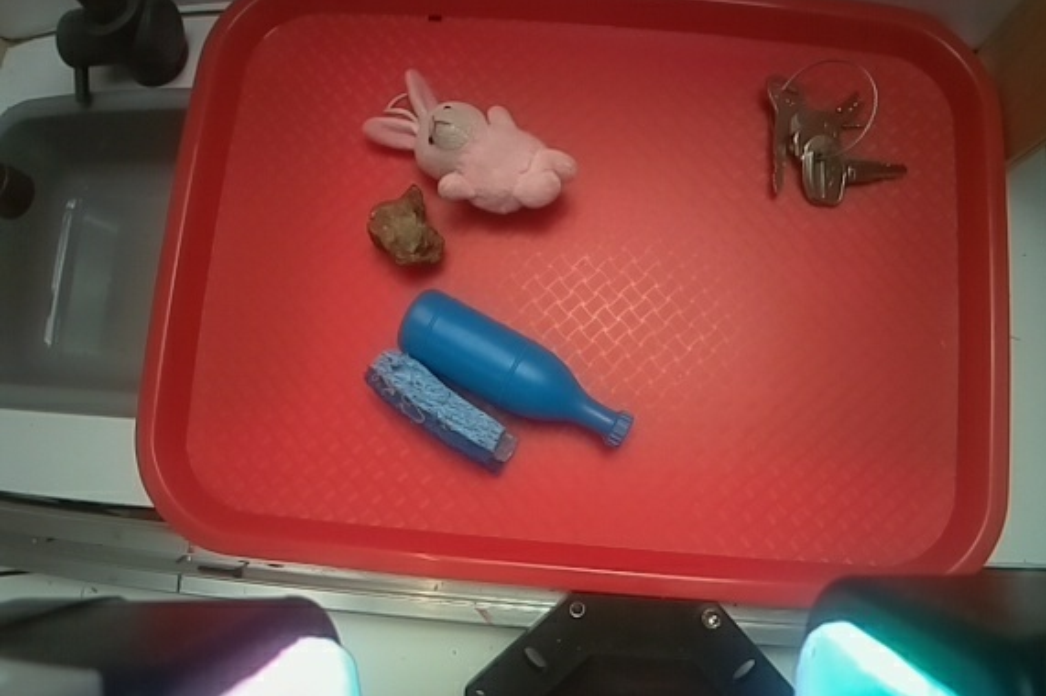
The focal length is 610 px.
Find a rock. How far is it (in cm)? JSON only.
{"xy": [405, 226], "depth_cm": 27.3}
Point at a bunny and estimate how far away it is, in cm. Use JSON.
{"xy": [473, 151], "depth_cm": 27.1}
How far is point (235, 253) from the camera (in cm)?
29.8
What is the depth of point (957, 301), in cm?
28.8
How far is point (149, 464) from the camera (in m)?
0.27
